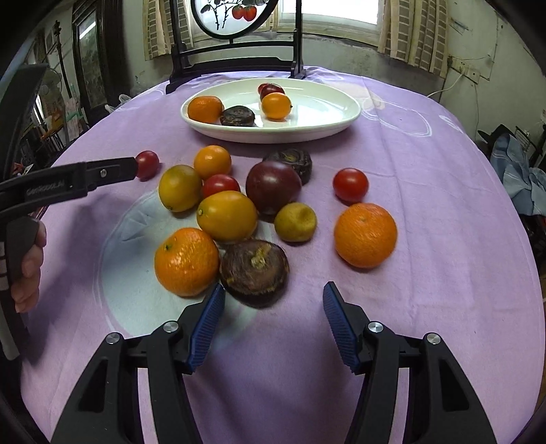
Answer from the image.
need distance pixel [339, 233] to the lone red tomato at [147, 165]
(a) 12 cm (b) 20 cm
b
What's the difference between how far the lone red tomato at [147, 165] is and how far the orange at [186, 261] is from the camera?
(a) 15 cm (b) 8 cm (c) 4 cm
b
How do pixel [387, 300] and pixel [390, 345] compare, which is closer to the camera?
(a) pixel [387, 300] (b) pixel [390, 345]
b
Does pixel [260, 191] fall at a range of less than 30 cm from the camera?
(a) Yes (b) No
a
